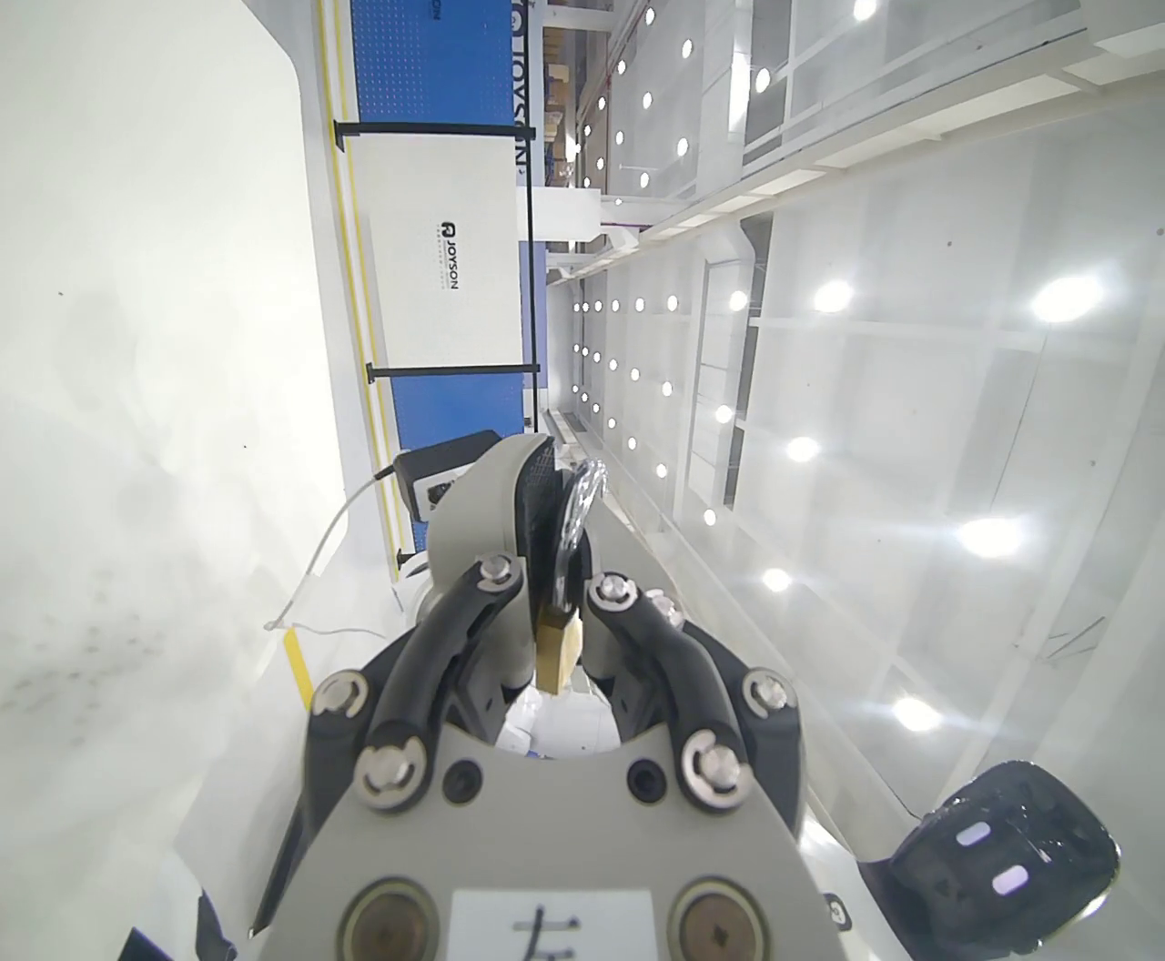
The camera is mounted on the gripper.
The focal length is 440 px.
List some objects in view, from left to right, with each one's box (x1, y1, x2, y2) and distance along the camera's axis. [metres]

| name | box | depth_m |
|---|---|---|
| white partition panel | [345, 134, 524, 368] | 2.451 |
| blue partition panel | [350, 0, 514, 125] | 2.053 |
| blue partition panel | [391, 373, 525, 551] | 2.884 |
| black electronic device | [393, 430, 501, 522] | 0.242 |

